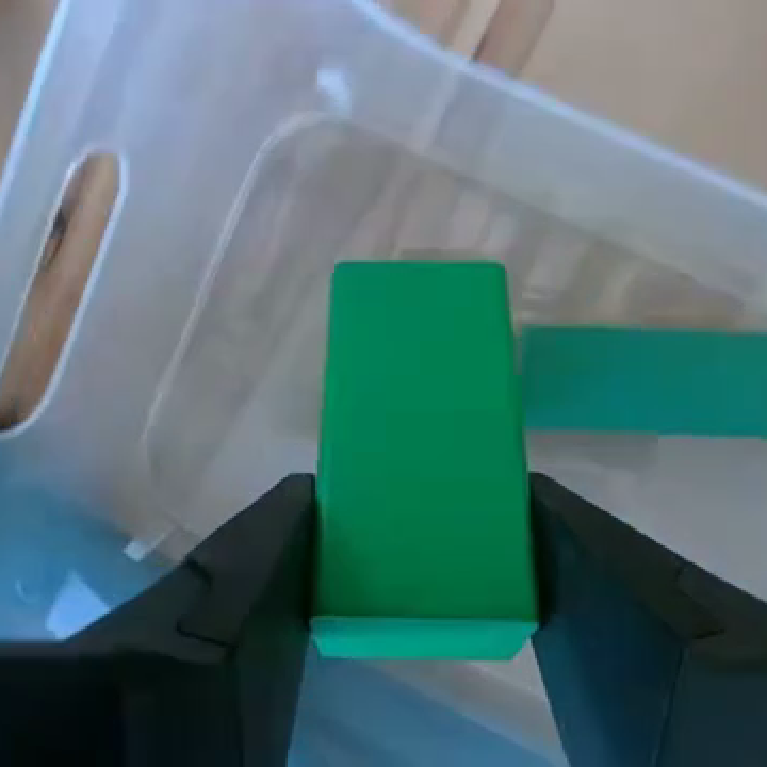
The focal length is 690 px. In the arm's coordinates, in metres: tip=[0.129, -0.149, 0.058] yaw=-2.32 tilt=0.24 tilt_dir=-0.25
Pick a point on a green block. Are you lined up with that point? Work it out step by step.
Green block: at (420, 457)
Spot straight below the gripper: (420, 510)
Gap right in the picture ≈ 0.000 m
Gap up in the picture ≈ 0.011 m
Picture right, in the arm's axes = (cos(yaw), sin(yaw)) = (cos(-2.32), sin(-2.32)) = (-0.681, -0.732)
Picture up, in the arm's axes = (-sin(yaw), cos(yaw)) = (0.732, -0.681)
Move = gap right × picture right + gap up × picture up = 0.000 × (-0.681, -0.732) + 0.011 × (0.732, -0.681) = (0.008, -0.007) m
Goal = tip + move = (0.129, -0.149) + (0.008, -0.007) = (0.137, -0.156) m
Length of the move = √(0.008² + (-0.007)²) = 0.011 m
Lined up (within 0.02 m)? 0.011 < 0.02, so yes
